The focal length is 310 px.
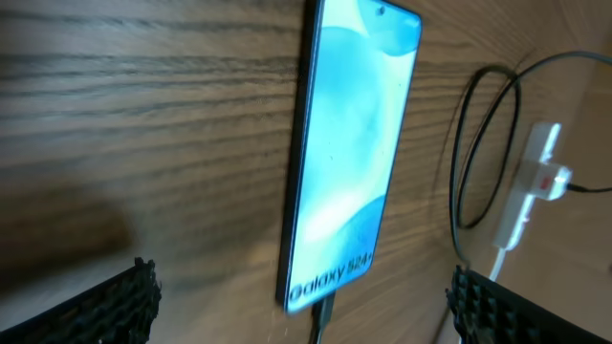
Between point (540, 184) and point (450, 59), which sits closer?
point (450, 59)

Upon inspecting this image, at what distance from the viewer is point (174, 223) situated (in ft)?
0.36

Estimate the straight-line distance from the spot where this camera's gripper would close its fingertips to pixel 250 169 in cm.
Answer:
5.2

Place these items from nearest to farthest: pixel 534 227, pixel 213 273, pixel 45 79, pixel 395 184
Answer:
pixel 45 79 → pixel 213 273 → pixel 395 184 → pixel 534 227

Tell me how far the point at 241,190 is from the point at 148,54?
0.06m

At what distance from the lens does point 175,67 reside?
96 mm

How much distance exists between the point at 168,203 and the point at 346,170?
3.36 inches

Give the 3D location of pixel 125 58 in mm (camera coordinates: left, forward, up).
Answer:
(50, 86, 32)

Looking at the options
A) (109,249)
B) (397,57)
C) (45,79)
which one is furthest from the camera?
(397,57)

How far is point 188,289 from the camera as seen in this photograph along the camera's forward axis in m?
0.12

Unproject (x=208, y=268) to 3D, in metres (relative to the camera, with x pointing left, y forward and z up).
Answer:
(0.040, 0.128, -0.039)

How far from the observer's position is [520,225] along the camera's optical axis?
19.13 inches

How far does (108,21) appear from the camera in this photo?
0.265ft

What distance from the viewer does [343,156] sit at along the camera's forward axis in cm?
15.3

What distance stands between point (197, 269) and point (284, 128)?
0.222ft

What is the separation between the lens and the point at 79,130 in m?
0.08

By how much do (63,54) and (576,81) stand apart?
2.563 ft

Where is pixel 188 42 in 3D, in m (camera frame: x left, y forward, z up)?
(0.037, 0.096, 0.040)

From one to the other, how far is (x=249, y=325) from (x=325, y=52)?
0.439 feet

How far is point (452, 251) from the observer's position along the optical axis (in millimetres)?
364

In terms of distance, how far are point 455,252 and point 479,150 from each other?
131 mm

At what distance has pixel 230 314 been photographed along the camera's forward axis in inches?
5.68

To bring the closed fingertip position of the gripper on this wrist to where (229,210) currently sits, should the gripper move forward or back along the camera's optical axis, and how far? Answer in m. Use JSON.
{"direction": "forward", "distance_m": 0.030}

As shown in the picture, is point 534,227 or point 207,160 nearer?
point 207,160

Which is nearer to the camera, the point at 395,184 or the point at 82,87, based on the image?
the point at 82,87

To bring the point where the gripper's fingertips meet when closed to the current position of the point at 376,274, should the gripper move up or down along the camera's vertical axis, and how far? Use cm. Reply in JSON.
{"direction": "down", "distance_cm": 4.5}

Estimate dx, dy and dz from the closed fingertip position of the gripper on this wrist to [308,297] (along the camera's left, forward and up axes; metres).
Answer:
(-0.002, 0.074, -0.035)
